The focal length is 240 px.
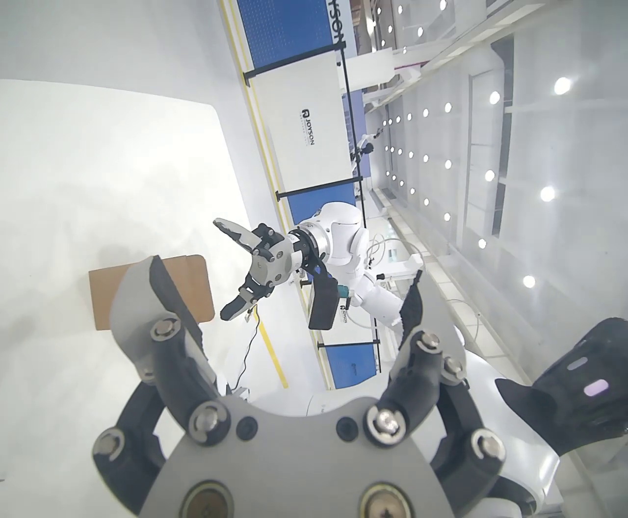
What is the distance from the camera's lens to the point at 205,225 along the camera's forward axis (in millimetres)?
583

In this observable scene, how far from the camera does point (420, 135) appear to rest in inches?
252.99

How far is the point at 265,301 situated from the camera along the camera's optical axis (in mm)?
2443

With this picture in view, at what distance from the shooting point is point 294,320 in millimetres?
3314

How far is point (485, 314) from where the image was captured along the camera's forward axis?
502.6 cm

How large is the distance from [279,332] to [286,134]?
245.3cm

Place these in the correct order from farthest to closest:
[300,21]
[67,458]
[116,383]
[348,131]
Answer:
[348,131]
[300,21]
[116,383]
[67,458]

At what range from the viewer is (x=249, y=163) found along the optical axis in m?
2.512

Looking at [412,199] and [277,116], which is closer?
[277,116]

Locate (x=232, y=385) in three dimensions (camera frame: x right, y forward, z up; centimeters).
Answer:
(-48.5, 166.8, -88.2)

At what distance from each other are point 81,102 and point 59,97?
1.31 inches

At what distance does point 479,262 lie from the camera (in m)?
5.172

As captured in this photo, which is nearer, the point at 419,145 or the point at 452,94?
the point at 452,94

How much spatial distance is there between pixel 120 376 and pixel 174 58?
197.9cm

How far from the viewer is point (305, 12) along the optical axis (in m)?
2.315

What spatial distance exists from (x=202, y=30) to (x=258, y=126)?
1121mm

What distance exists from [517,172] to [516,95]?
1.292 meters

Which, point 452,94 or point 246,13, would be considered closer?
point 246,13

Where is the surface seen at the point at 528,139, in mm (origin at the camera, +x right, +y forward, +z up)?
(3863, 3662, 2106)

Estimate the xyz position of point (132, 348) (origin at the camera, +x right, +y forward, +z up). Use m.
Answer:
(-0.054, 0.074, -0.028)

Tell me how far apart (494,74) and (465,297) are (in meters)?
4.615

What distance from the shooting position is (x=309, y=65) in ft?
8.367

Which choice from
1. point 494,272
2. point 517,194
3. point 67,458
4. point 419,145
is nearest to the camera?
point 67,458
